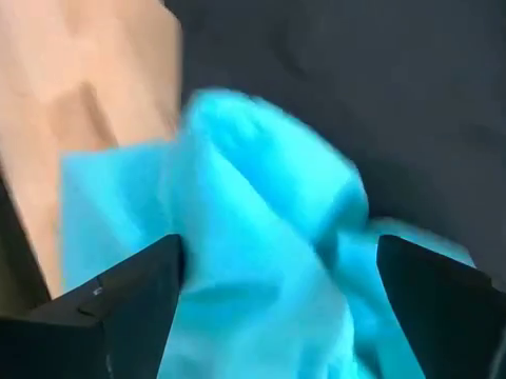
Operator: how much up/down does the arm need to go, in the end effector's frame, to face the black garment at x=434, y=83 straight on
Reply in plain English.
Robot: Looks like 4.6cm up.
Operator: 4cm forward along the gripper axis — would that still leave it short of the black garment at x=434, y=83?
Robot: Yes.
Operator: Could you tell me how far to the left or right the black garment at x=434, y=83 is from the fingers? Reply in plain English.
Robot: That's 8.4cm to the right.
